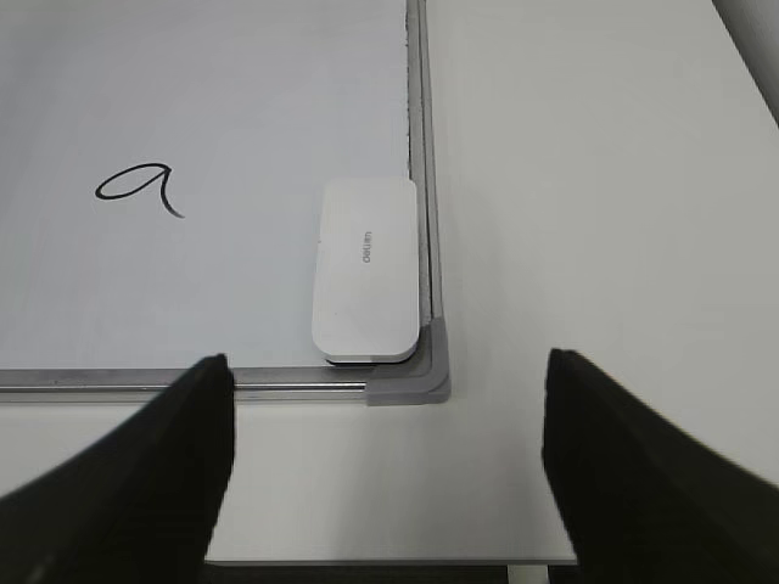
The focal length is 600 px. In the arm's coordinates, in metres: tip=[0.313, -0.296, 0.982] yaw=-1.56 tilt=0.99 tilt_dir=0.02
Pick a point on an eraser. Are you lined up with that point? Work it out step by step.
Eraser: pixel (364, 270)
Going straight down, the gripper lands at: (387, 545)
Error right in the image ~ -0.011 m
Error up in the image ~ 0.141 m
Image right, in the arm's axes = (cos(yaw), sin(yaw)) = (cos(-1.56), sin(-1.56)) = (0.011, -1.000)
Image up, in the arm's axes = (-sin(yaw), cos(yaw)) = (1.000, 0.011)
Move = error right * image right + error up * image up = -0.011 * (0.011, -1.000) + 0.141 * (1.000, 0.011) = (0.141, 0.013) m
New position = tip + move = (0.313, -0.296) + (0.141, 0.013) = (0.454, -0.283) m
Distance to move = sqrt(0.141**2 + 0.013**2) = 0.142 m
Lined up (within 0.02 m)? 0.142 >= 0.02, so no
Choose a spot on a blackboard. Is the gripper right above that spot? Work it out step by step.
Blackboard: pixel (195, 280)
Going straight down, the gripper lands at: (387, 545)
Error right in the image ~ -0.121 m
Error up in the image ~ 0.159 m
Image right, in the arm's axes = (cos(yaw), sin(yaw)) = (cos(-1.56), sin(-1.56)) = (0.011, -1.000)
Image up, in the arm's axes = (-sin(yaw), cos(yaw)) = (1.000, 0.011)
Move = error right * image right + error up * image up = -0.121 * (0.011, -1.000) + 0.159 * (1.000, 0.011) = (0.158, 0.123) m
New position = tip + move = (0.313, -0.296) + (0.158, 0.123) = (0.471, -0.173) m
Distance to move = sqrt(0.158**2 + 0.123**2) = 0.200 m
Lined up (within 0.02 m)? 0.200 >= 0.02, so no
